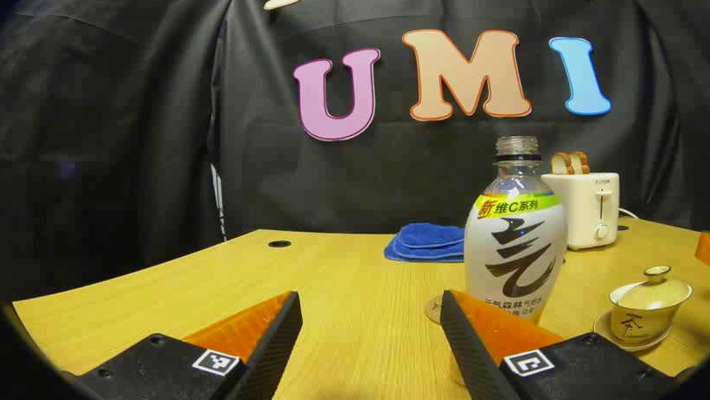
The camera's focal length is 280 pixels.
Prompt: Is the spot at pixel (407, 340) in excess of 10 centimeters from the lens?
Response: yes

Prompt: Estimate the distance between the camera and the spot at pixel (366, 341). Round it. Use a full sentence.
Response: The distance between the lens and the spot at pixel (366, 341) is 25 centimeters.

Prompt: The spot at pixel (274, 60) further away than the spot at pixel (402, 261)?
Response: yes

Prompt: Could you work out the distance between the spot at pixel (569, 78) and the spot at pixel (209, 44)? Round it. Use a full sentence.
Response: Between the spot at pixel (569, 78) and the spot at pixel (209, 44), the distance is 118 centimeters.

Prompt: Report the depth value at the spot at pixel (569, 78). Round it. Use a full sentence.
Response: From the viewpoint of this photo, the spot at pixel (569, 78) is 57 centimeters away.

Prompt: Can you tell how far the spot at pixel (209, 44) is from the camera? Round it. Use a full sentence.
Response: The camera is separated from the spot at pixel (209, 44) by 72 centimeters.

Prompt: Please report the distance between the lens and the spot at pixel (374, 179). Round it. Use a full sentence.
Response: The distance from the camera to the spot at pixel (374, 179) is 76 centimeters.

